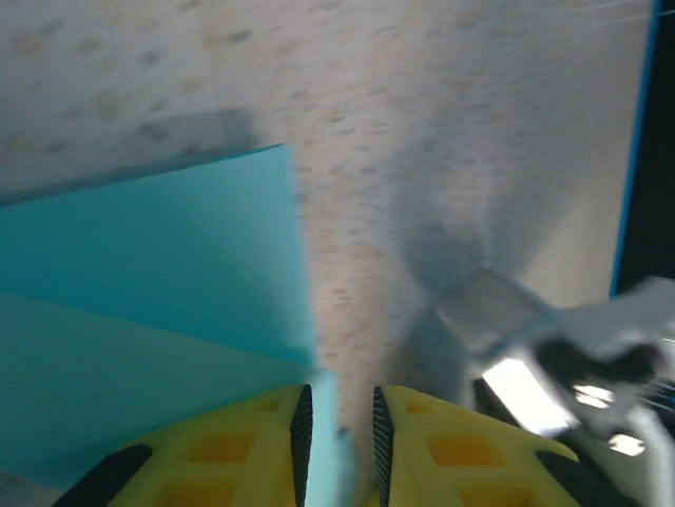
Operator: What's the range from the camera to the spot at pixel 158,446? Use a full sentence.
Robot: In this image, the depth of the spot at pixel 158,446 is roughly 0.064 m.
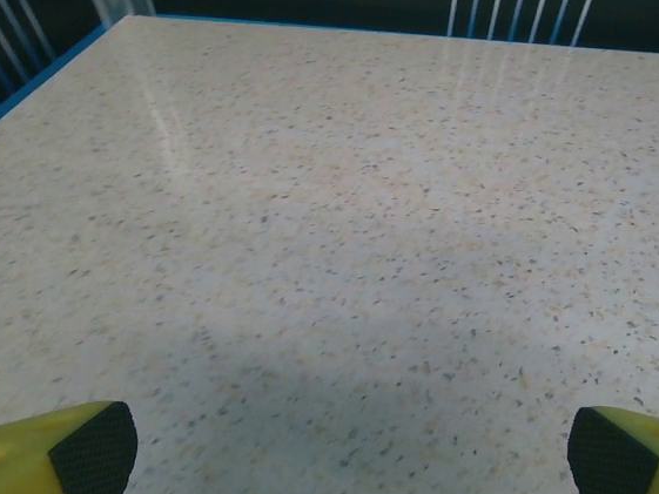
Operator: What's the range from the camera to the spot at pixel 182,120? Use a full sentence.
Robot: In this image, the depth of the spot at pixel 182,120 is roughly 0.329 m.
